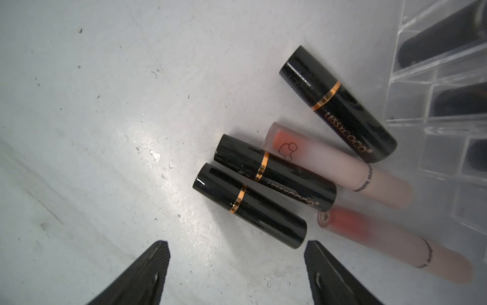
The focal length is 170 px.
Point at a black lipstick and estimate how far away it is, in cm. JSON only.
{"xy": [242, 157], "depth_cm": 10.6}
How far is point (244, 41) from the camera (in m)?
0.115
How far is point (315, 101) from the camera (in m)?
0.102
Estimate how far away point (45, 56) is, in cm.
12.6
